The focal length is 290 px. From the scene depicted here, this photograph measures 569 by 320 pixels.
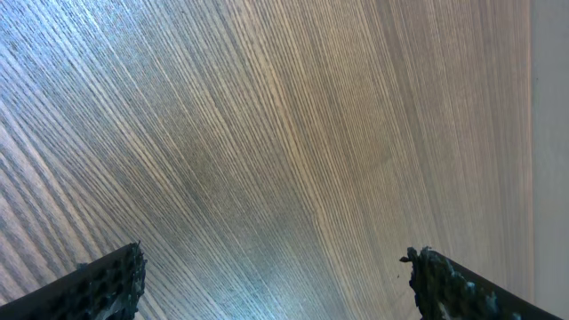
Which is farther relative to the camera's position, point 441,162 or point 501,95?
point 501,95

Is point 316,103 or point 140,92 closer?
point 140,92

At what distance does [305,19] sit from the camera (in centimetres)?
19.8

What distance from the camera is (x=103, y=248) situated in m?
0.16

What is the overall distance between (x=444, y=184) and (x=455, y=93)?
99 millimetres

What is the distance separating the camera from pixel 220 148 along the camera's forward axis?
0.601 feet

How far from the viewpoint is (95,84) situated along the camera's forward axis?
14.4 cm

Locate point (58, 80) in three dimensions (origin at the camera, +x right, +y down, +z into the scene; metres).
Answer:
(-0.109, -0.039, 0.137)

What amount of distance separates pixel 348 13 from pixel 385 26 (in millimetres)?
41

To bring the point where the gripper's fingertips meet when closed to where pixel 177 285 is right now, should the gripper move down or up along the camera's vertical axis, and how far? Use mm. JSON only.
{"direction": "down", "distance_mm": 47}

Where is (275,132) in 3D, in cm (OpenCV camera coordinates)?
(-0.7, -2.0, 20.2)

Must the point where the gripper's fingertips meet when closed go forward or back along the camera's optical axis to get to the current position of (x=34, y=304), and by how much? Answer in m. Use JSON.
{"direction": "back", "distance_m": 0.038}

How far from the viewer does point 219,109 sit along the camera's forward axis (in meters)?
0.18

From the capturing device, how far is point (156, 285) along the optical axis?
178mm

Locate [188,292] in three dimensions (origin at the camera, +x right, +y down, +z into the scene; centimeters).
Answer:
(-6.4, 8.6, 18.9)

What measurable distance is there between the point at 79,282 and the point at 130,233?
4.20 inches

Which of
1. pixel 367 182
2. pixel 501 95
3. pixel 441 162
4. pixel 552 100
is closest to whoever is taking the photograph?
pixel 367 182

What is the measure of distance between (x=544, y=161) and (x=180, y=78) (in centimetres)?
52.4

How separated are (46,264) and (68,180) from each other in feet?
0.15

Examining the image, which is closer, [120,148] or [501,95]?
[120,148]

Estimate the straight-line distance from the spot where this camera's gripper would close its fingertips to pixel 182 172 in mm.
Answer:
103

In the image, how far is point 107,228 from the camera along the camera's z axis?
0.520 feet

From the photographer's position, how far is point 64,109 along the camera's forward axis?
14.0 cm

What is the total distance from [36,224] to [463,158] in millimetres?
384

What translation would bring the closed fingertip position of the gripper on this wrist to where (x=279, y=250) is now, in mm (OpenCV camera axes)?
(-3, 35, 126)

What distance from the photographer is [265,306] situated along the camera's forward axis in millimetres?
224

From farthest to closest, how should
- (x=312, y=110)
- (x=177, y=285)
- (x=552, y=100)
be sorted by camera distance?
(x=552, y=100) > (x=312, y=110) > (x=177, y=285)
